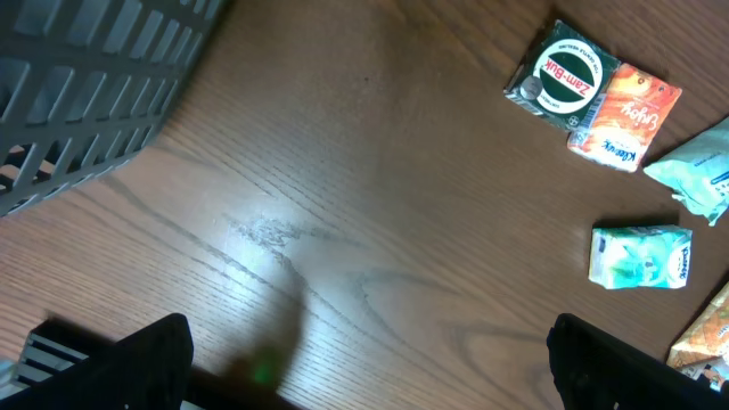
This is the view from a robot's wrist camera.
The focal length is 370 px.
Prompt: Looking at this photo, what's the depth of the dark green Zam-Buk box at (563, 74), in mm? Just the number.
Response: 286

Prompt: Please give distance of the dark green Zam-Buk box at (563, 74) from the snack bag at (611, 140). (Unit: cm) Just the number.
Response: 6.6

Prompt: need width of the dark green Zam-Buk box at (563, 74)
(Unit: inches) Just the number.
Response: 2.6

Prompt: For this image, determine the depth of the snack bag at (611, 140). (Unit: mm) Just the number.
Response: 294

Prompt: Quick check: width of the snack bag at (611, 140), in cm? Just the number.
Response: 5.4

